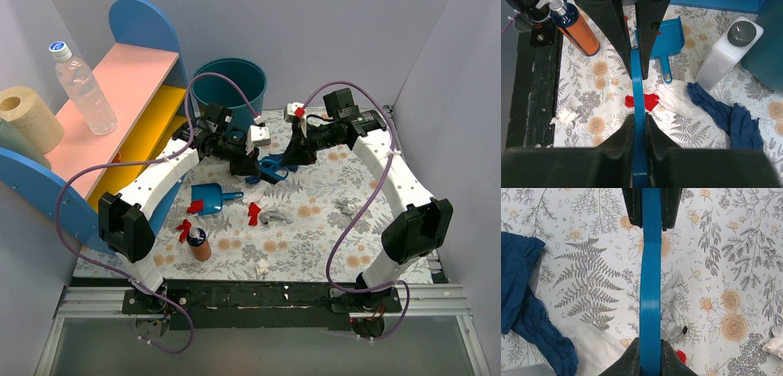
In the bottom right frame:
Prompt: What's the approach-axis offset to the dark blue scrap at (519,306) from the fingertips in inches?
Response: about 5.4 in

Prompt: From the jaws, how far left or right is the dark blue scrap at (519,306) in inches?
Response: left by 7.1 in

